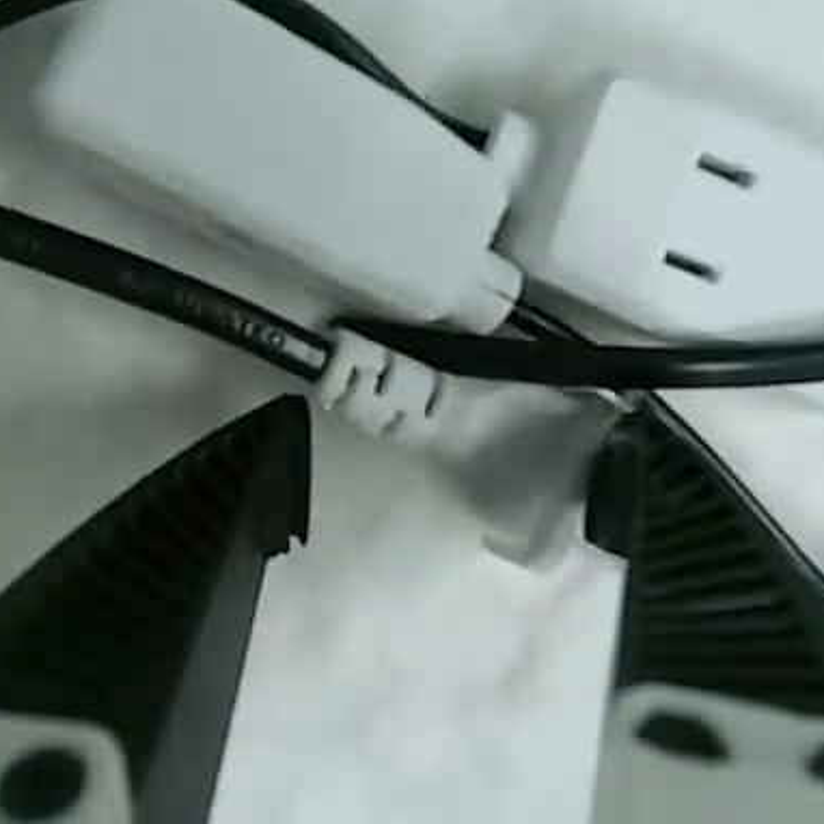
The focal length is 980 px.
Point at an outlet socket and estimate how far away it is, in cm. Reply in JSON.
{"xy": [732, 223], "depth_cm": 11.5}
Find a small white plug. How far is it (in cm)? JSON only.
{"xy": [516, 484], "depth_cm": 13.5}
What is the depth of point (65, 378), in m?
0.13
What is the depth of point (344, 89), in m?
0.11
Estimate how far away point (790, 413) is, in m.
0.14
